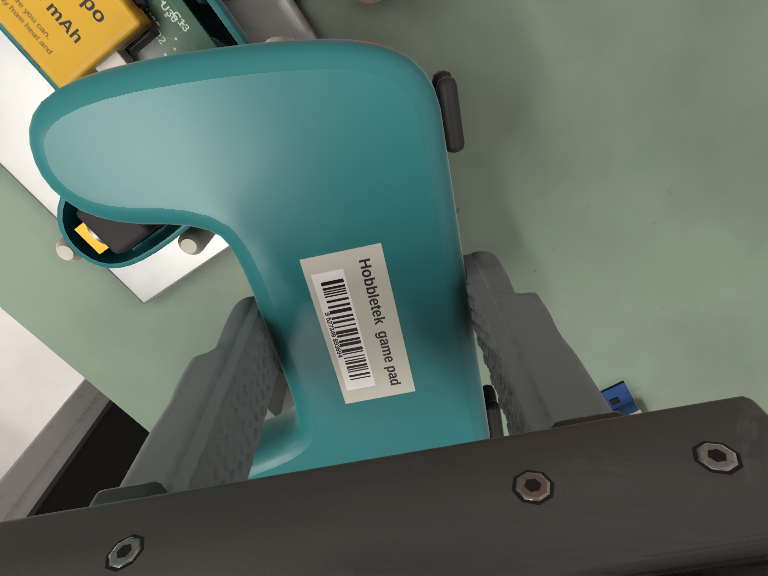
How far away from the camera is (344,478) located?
6.3cm

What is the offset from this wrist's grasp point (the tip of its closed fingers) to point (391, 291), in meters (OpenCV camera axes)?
(0.007, -0.003, -0.020)

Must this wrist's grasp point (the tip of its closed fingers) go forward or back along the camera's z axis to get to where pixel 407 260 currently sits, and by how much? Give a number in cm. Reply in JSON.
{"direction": "back", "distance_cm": 2.4}

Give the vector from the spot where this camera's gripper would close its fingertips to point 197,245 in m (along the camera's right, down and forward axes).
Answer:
(-0.067, -0.021, 0.033)

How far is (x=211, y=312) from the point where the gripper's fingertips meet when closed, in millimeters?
114

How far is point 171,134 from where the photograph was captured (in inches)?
4.43

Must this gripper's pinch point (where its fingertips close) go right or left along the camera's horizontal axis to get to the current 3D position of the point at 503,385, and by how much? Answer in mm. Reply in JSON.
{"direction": "right", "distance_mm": 29}

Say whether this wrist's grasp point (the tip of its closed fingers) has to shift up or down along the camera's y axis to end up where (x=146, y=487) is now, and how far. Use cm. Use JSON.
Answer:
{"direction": "down", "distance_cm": 2.9}

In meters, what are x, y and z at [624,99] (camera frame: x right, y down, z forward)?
(0.096, -0.075, 0.194)

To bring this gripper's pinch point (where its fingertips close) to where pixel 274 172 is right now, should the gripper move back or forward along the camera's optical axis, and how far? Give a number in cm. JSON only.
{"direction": "back", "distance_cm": 3.5}

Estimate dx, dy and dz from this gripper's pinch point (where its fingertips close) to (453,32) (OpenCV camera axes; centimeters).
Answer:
(3.1, -10.0, 2.9)

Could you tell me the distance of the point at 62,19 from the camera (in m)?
0.14

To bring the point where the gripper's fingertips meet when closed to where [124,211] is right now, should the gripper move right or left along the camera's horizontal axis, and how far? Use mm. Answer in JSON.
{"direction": "left", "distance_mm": 60}

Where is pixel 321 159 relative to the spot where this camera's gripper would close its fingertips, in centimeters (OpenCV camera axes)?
(-1.0, -3.5, -3.7)

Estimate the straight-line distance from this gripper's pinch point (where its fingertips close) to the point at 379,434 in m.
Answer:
0.04

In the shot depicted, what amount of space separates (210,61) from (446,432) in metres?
0.12

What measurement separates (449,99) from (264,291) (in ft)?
0.23

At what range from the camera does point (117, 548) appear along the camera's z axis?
61 millimetres

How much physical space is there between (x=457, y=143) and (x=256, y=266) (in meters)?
0.06

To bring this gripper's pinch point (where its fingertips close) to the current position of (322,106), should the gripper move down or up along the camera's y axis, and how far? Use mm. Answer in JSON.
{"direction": "up", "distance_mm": 46}
